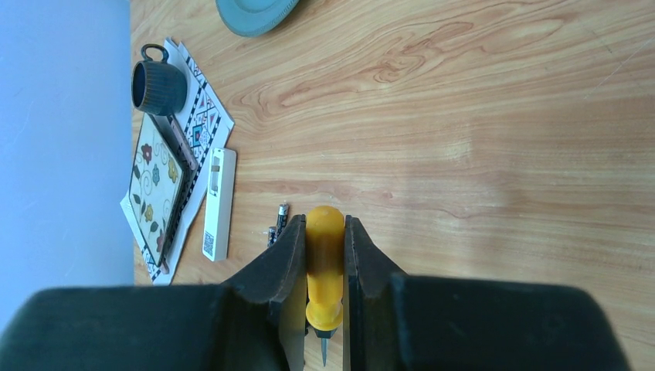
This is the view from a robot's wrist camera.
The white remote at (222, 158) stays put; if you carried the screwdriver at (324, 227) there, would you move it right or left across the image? left
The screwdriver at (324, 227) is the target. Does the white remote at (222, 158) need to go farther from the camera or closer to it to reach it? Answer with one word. closer
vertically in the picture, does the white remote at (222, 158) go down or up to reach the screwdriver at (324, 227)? down
